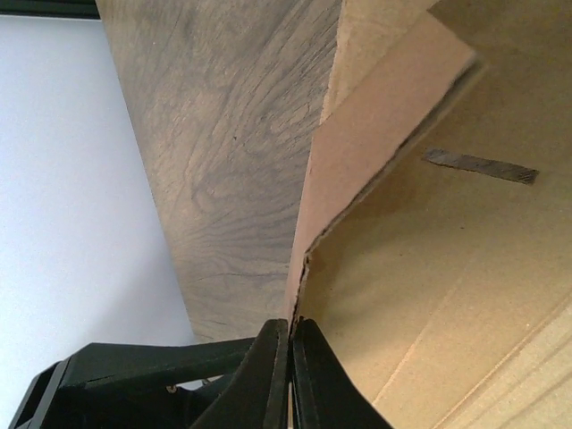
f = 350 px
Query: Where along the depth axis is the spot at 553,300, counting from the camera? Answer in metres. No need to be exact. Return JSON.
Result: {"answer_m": 0.12}
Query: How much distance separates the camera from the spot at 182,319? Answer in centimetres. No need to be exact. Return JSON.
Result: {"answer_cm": 65}
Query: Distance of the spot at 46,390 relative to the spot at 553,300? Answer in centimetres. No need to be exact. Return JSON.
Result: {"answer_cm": 19}
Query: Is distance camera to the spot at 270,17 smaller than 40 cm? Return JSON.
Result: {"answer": true}
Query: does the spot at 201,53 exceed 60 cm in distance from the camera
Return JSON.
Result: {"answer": false}
